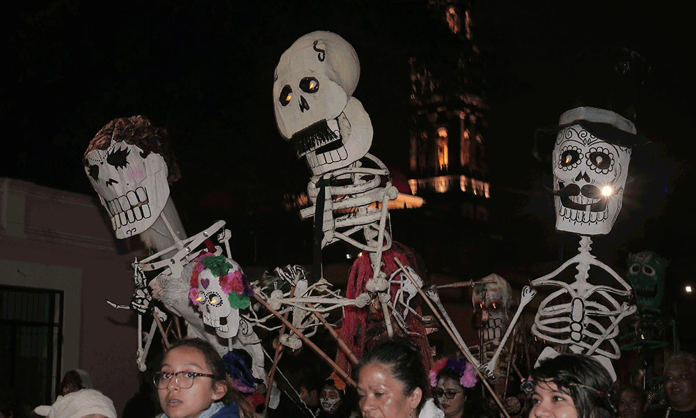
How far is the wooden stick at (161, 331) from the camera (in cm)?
503.5
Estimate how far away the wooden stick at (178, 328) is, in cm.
546.9
